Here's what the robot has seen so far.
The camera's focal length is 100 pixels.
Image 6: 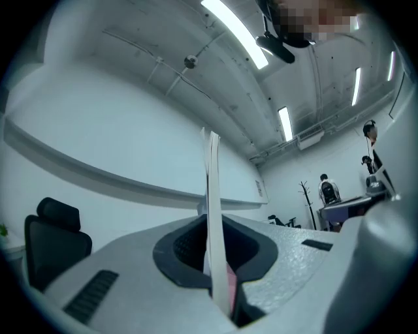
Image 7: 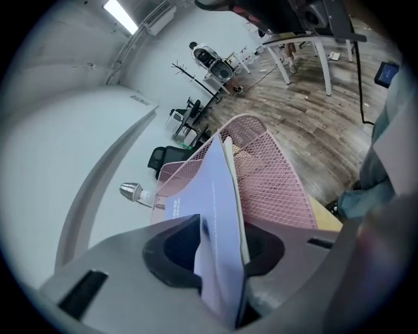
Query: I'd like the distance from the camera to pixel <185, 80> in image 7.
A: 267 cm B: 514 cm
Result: A: 267 cm
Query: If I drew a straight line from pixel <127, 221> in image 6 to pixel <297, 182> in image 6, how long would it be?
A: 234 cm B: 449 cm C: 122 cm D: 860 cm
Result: B: 449 cm
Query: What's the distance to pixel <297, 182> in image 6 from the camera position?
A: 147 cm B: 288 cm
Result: B: 288 cm
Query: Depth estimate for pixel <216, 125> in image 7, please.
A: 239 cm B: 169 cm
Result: A: 239 cm
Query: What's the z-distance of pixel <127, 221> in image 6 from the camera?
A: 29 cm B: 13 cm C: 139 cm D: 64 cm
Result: D: 64 cm
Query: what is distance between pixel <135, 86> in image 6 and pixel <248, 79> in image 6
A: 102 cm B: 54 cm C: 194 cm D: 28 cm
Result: C: 194 cm
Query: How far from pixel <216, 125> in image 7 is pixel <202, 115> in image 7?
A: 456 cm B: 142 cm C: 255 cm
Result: B: 142 cm
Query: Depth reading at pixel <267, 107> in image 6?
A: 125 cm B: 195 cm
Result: B: 195 cm
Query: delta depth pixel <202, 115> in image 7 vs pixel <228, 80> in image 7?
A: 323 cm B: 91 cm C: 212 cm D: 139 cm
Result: D: 139 cm
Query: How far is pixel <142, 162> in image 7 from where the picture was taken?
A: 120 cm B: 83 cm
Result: A: 120 cm
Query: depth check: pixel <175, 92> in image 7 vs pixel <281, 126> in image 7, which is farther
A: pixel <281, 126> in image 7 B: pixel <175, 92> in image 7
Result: B: pixel <175, 92> in image 7
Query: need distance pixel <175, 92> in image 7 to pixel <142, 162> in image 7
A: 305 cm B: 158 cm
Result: A: 305 cm
